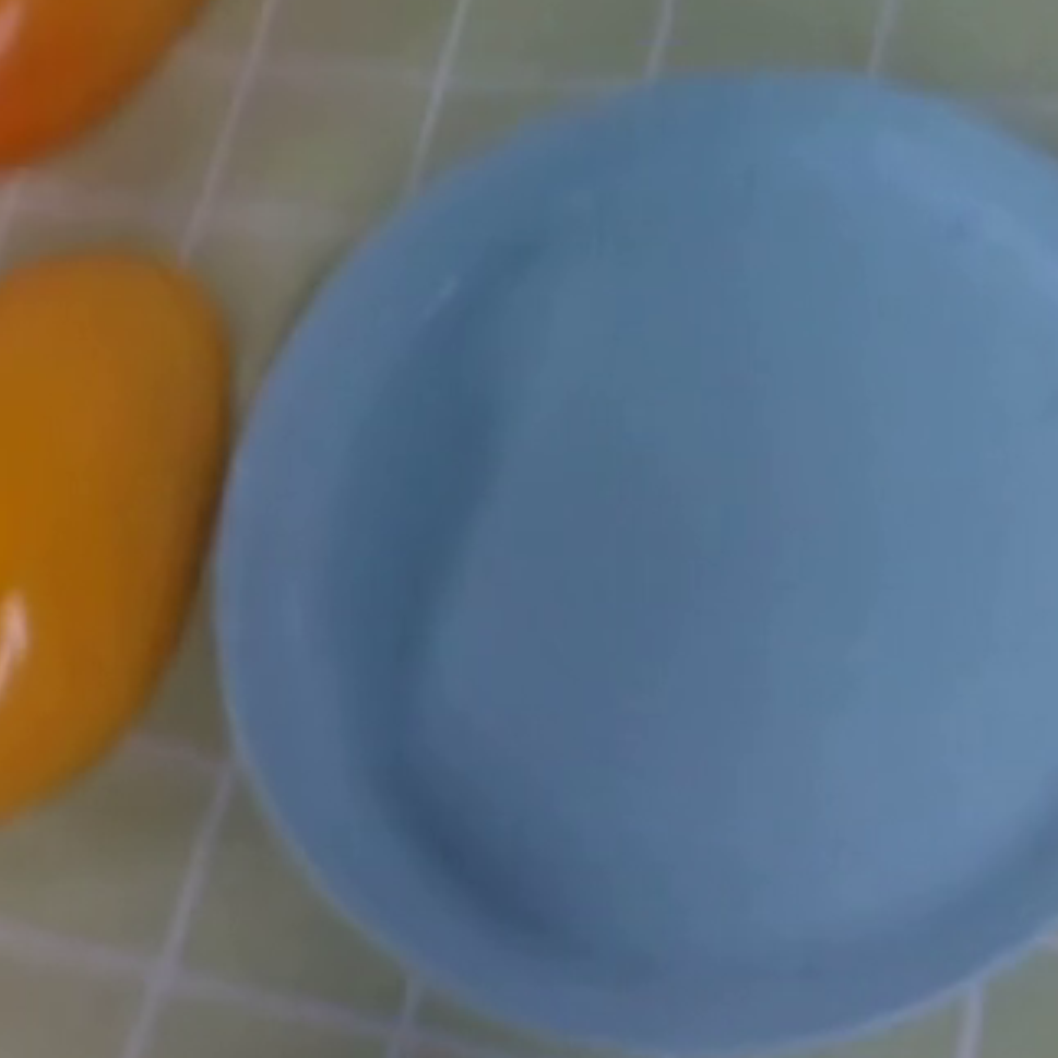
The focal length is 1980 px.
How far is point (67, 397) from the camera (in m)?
0.376
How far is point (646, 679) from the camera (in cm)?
37.8
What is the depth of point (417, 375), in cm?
40.2
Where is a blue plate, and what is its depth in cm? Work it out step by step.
Position in the image: (735, 548)
Edges: (730, 76), (730, 1053)
Span in pixels = 1053 - 76 = 977 px
Real span ≈ 19.1 cm
Distance = focal length * real span / span in pixels = 1980 * 19.1 / 977 = 38.7 cm
